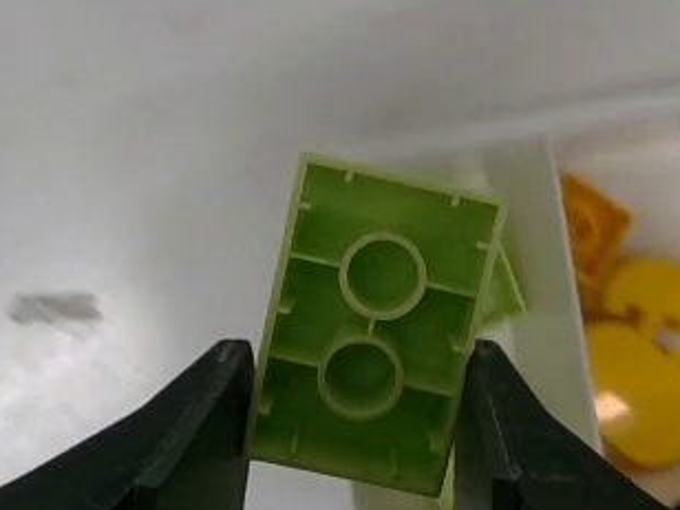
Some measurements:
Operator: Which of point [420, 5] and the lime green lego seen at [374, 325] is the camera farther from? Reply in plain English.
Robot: That's point [420, 5].
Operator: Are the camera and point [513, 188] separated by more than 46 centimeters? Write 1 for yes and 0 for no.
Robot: 0
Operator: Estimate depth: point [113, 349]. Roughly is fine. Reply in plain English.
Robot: About 32 centimeters from the camera.
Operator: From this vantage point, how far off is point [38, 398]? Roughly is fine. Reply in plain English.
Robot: It's roughly 32 centimeters from the lens.
